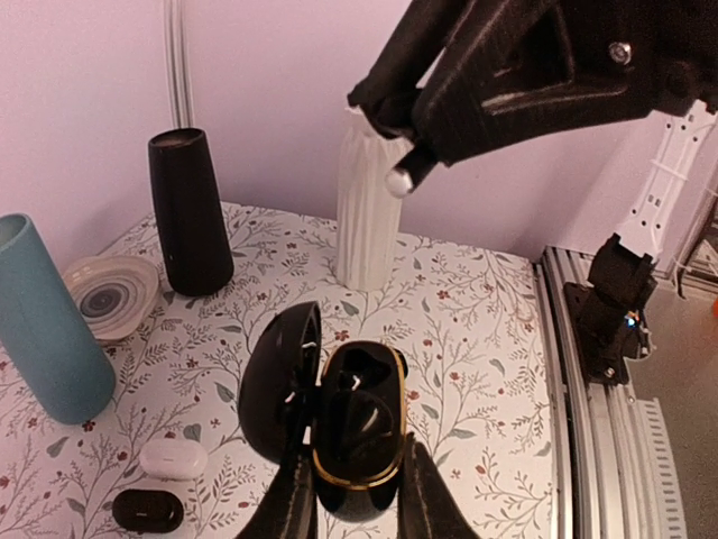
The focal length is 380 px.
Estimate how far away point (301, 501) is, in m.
0.065
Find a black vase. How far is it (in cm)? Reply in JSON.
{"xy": [185, 195], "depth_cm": 41.2}
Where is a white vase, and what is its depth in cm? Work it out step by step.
Pixel: (367, 212)
Edges: (338, 196), (400, 205)
Apparent size = sqrt((400 - 338)^2 + (205 - 196)^2) = 63 px
Actual size ≈ 7.8 cm
Depth = focal length * actual size / apparent size = 380 * 7.8 / 63 = 47.0 cm
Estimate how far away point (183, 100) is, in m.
0.662
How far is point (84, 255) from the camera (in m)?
0.531
